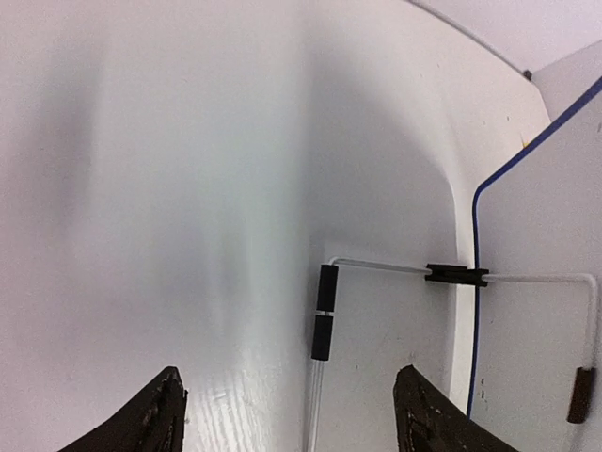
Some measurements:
does the point at (x=496, y=156) exceed 20 cm in distance from the camera
Answer: yes
What is the Euclidean distance between the point at (x=389, y=184) and the point at (x=536, y=48), in cm? Leave out the unit.
Answer: 62.0
So how far away from us is the point at (x=259, y=195) in this picture, in cm? Leave out the unit.
Answer: 18.2
I need to know: is the point at (x=199, y=278) nearer the camera than the point at (x=389, y=184) is?
Answer: yes
How far away does the point at (x=150, y=166) sit from the point where this was shot, in cm? Leave out the unit.
Answer: 15.7
Compare the depth of the point at (x=394, y=221) and the point at (x=536, y=48). Which is farther?
Answer: point at (x=536, y=48)
how far the point at (x=150, y=166) from the point at (x=394, y=221)
[cm] Leave out the unit.
Answer: 16.8
